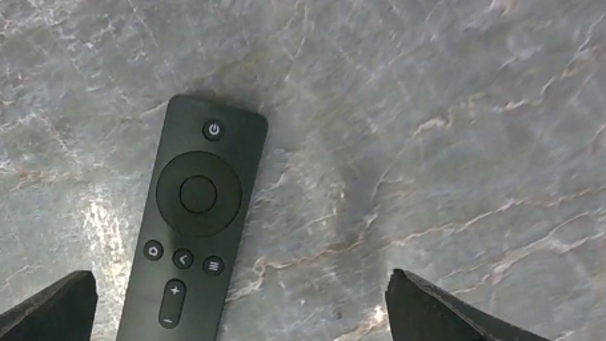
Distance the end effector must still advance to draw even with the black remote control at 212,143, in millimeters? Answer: Approx. 64 mm
